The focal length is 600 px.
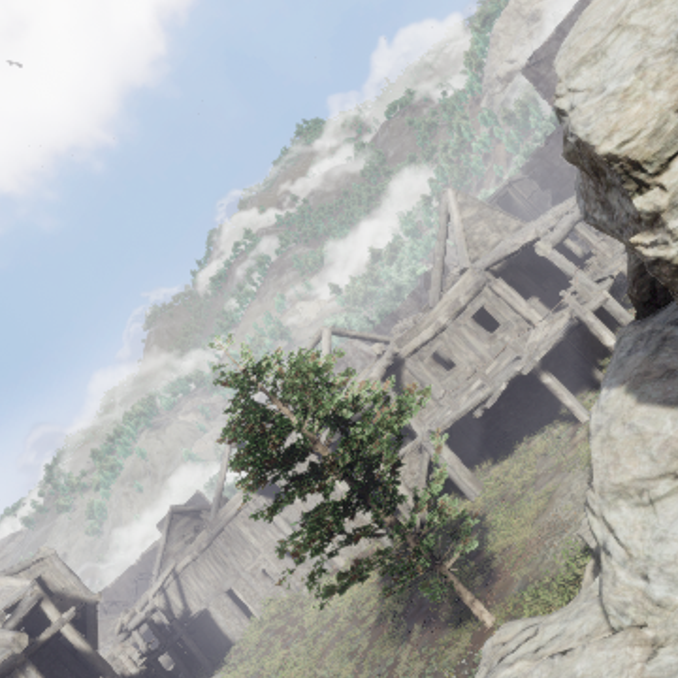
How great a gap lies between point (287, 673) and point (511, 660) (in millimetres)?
14813

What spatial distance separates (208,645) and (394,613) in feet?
76.8

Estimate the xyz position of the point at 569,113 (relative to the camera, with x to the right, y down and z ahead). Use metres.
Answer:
(2.18, -2.11, 5.58)

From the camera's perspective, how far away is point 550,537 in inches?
524

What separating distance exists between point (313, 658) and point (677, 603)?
17430 mm

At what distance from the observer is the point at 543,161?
4387cm

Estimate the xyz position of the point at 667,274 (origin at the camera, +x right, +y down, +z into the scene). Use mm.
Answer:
(2877, -562, 5115)

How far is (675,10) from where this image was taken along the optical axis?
16.1 feet

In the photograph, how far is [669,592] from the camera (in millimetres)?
5936

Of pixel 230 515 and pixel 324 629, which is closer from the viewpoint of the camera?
pixel 324 629

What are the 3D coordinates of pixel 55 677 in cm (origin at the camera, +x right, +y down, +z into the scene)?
(-1061, 1279, 2316)

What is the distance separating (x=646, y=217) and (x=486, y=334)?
1603cm

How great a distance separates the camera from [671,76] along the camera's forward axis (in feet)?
15.7

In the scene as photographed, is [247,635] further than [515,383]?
Yes

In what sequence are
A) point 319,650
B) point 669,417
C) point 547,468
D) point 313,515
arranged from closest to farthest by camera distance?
point 669,417 < point 313,515 < point 547,468 < point 319,650

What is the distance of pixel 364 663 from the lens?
16.2 meters

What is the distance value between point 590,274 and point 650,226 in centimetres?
1867

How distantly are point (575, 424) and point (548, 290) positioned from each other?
627cm

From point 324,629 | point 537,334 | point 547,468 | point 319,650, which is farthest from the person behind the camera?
point 324,629

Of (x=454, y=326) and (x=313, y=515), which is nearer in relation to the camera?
(x=313, y=515)

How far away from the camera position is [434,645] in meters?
13.8

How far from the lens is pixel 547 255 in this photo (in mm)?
19034

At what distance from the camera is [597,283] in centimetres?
1949
